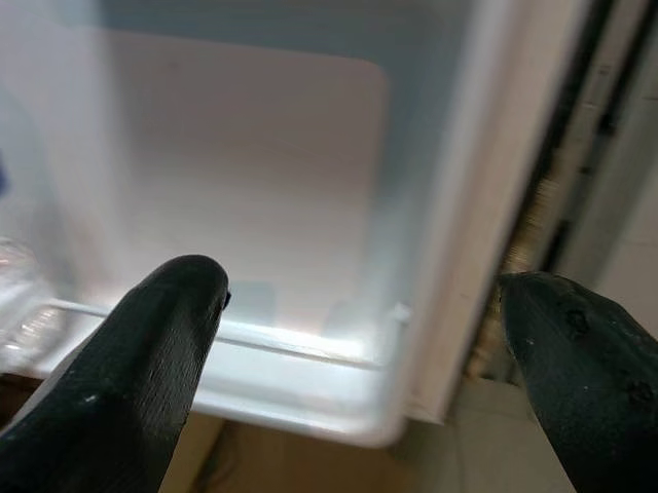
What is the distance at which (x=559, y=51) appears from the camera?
0.518 feet

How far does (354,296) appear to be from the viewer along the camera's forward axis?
10.51 inches

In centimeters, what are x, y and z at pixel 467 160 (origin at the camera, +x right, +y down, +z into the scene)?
(5.5, -3.2, 16.4)

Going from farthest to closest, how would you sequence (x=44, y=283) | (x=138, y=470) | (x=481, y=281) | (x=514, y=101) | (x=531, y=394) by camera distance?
1. (x=44, y=283)
2. (x=481, y=281)
3. (x=514, y=101)
4. (x=531, y=394)
5. (x=138, y=470)

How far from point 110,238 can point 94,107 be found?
0.084m

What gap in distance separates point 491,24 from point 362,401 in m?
0.196

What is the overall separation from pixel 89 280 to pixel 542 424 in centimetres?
28.3

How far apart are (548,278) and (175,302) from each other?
7.4 centimetres

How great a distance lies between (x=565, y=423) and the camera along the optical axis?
7.5 cm

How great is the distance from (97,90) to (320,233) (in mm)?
154

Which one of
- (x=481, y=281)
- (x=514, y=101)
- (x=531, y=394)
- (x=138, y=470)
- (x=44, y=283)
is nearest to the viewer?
(x=138, y=470)

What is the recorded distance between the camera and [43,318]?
0.255 m

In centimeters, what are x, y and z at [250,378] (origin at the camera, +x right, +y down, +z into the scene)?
(-4.7, 8.1, 24.8)

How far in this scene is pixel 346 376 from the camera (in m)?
0.252

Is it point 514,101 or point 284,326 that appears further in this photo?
point 284,326

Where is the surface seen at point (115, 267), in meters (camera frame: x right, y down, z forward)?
(-0.145, 0.017, 0.282)

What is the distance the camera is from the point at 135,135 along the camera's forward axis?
24.7cm

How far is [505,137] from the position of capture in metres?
0.164

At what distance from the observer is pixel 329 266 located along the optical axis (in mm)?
263

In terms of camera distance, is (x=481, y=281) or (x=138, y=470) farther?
(x=481, y=281)

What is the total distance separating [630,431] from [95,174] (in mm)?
284

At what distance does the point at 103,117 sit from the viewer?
0.246m

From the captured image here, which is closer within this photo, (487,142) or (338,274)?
(487,142)
